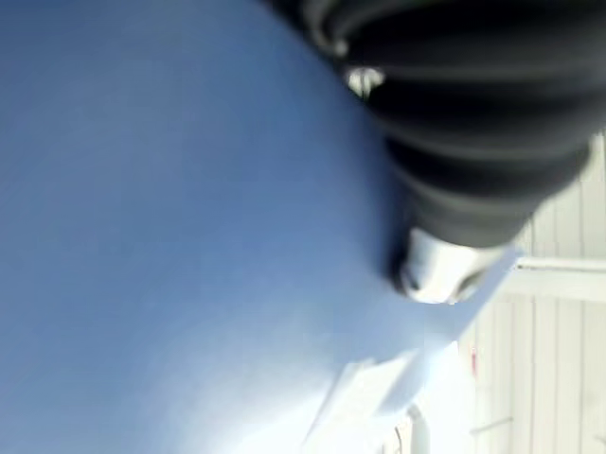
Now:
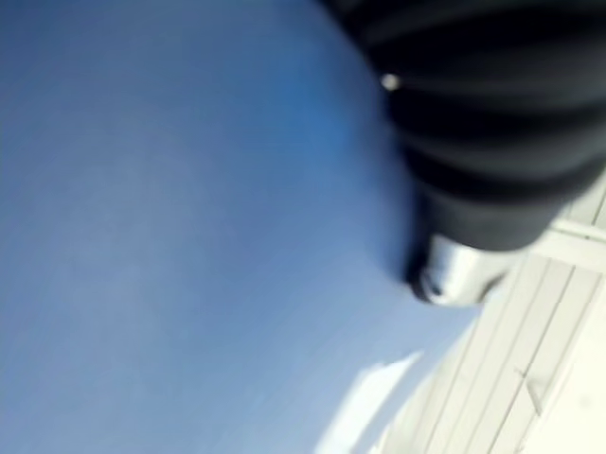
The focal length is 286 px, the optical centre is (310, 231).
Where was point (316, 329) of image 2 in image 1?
out of view
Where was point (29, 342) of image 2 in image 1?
out of view
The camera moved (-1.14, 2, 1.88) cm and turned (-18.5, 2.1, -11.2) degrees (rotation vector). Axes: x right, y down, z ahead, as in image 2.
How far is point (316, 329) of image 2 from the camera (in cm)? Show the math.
Match in image 1: out of view, so can't triangulate
Depth: about 7.0 cm
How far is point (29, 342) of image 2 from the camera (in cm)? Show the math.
Match in image 1: out of view, so can't triangulate
Depth: about 4.1 cm
